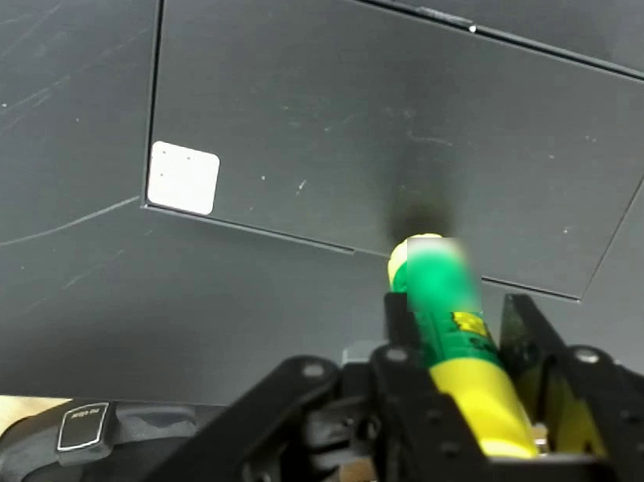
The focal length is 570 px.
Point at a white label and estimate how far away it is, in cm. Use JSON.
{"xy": [181, 166], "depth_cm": 22.6}
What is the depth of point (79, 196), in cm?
31.3
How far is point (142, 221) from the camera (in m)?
0.321
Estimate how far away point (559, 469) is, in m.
0.094
